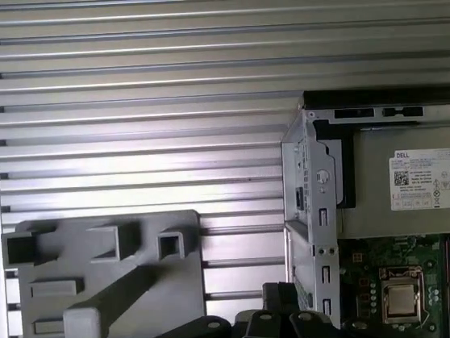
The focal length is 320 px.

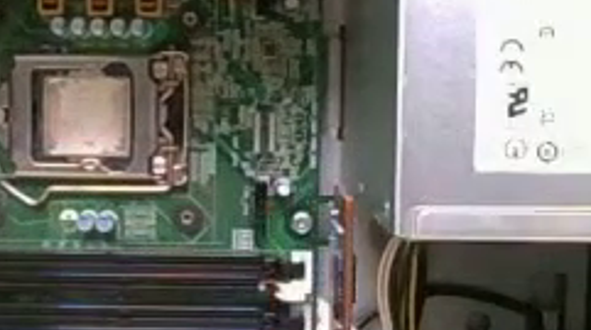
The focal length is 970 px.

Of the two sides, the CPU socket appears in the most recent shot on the left.
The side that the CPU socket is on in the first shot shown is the right.
